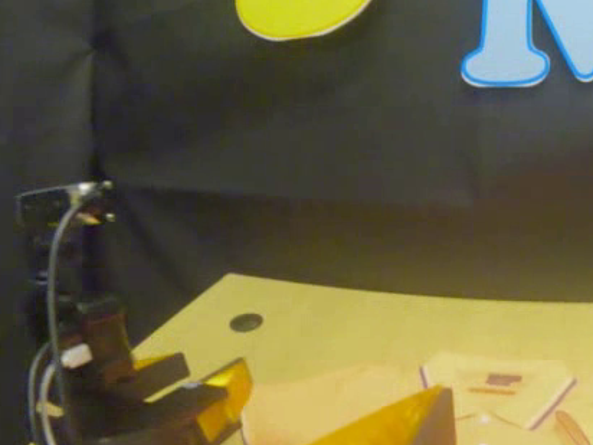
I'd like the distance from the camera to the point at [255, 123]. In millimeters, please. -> 715
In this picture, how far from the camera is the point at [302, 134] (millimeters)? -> 674
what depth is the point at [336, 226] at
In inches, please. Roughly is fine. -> 27
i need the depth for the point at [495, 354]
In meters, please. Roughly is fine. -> 0.50
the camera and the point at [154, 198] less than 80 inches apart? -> yes
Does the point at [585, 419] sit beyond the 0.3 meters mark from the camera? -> yes
